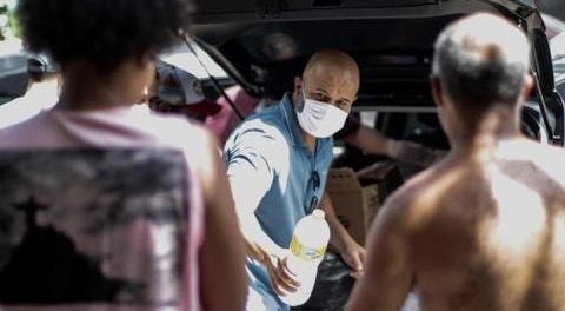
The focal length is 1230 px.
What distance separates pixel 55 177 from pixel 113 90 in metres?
0.21

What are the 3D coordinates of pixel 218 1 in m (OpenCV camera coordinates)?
(-0.24, -0.57, 4.56)

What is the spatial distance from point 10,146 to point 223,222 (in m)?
0.44

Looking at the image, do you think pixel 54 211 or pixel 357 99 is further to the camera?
pixel 357 99

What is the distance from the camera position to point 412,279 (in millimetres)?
2559

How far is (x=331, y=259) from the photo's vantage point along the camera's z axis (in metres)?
5.90

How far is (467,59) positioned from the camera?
98.8 inches

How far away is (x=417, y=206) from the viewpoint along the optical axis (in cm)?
252

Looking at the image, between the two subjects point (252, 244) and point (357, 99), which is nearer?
point (252, 244)

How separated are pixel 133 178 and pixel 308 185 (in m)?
1.95

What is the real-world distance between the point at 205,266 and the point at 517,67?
0.76 m

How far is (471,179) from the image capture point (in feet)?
8.32

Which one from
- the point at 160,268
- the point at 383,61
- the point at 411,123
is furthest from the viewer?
the point at 411,123

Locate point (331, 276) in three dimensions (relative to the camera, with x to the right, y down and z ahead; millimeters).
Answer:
(229, 567, 5773)

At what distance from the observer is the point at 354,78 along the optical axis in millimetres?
4504

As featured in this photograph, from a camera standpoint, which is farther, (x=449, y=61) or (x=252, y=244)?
(x=252, y=244)

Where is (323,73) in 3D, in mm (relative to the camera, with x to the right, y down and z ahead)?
(148, -297, 4460)

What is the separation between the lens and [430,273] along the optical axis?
254 cm

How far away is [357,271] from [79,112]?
92.3 inches

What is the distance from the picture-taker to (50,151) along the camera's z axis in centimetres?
237

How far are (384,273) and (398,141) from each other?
14.4 feet

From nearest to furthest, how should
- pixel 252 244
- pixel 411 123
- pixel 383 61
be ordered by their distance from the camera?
pixel 252 244
pixel 383 61
pixel 411 123

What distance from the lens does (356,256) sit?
4639mm
